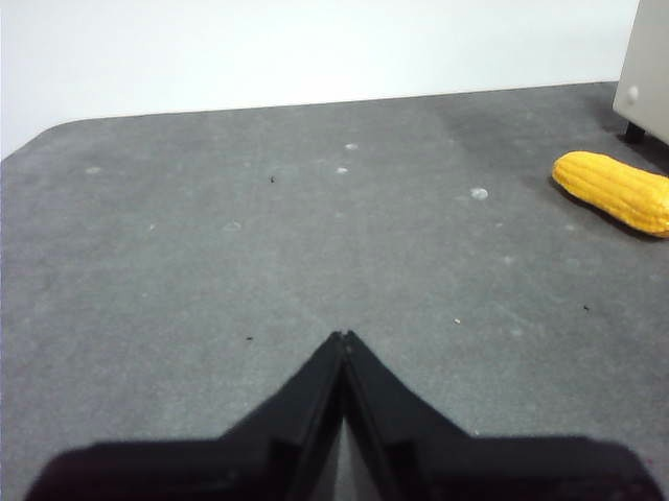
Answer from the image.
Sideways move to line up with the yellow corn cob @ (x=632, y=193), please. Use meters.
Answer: 0.222 m to the right
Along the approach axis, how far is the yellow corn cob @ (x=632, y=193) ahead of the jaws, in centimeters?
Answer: approx. 25.4 cm
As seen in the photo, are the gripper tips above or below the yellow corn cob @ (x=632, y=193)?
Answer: below
